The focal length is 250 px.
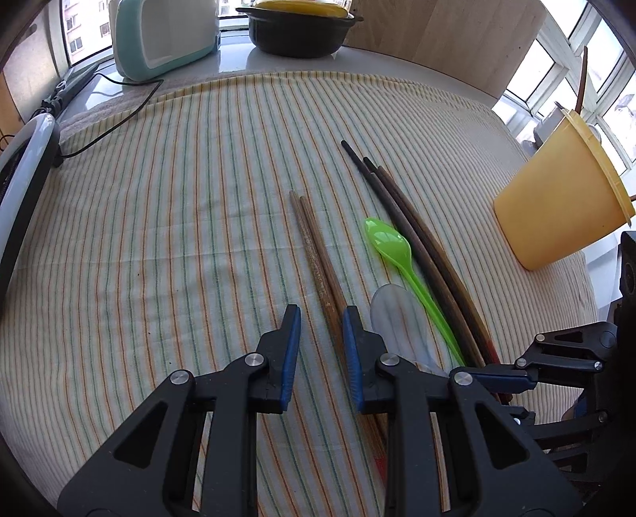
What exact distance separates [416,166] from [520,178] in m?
0.109

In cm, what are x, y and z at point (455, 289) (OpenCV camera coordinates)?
(9.5, 2.7, 15.1)

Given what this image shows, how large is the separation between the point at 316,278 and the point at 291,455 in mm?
102

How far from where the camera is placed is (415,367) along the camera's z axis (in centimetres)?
7.3

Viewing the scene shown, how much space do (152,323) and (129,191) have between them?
97mm

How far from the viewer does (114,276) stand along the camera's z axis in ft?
0.360

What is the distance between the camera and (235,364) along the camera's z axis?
75 mm

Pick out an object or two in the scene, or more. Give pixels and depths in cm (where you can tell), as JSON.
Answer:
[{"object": "yellow cup", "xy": [557, 207]}, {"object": "yellow lid", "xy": [301, 8]}, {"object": "striped cloth", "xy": [158, 222], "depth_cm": 13.1}, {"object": "teal appliance", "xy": [163, 35]}, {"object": "green spoon", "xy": [392, 242], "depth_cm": 15.2}, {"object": "ring light", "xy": [20, 175]}]

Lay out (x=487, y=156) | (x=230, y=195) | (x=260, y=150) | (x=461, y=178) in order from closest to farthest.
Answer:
(x=230, y=195)
(x=260, y=150)
(x=461, y=178)
(x=487, y=156)

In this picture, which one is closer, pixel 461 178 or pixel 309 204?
pixel 309 204

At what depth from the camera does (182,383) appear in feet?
0.202

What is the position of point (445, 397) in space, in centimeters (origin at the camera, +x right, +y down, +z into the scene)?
(4.1, 4.7, 6.1)

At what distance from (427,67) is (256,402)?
25.48 inches

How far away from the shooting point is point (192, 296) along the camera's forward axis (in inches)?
4.69

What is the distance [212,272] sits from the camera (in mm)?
127

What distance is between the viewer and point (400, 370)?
7.2 cm

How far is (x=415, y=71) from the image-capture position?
361 mm

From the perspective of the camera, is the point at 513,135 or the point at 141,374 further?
the point at 513,135
